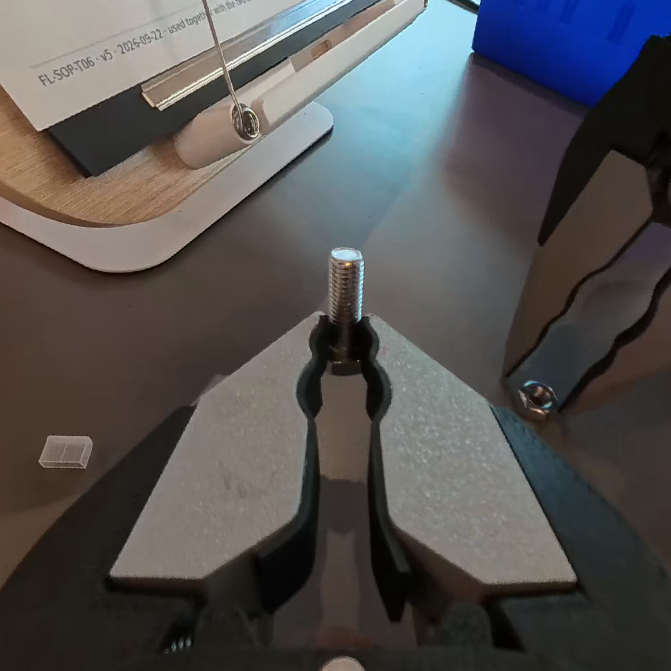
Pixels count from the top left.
(1) How far does the camera sit from the spot at pixel (380, 480)?
Solution: About 7.8 centimetres
(2) Depth of the spot at pixel (517, 316) from the viewer?
Solution: About 20.6 centimetres
(3) the depth at the spot at pixel (133, 576)?
Solution: About 6.3 centimetres
(4) Camera distance of the spot at pixel (562, 31)?
Solution: About 40.9 centimetres
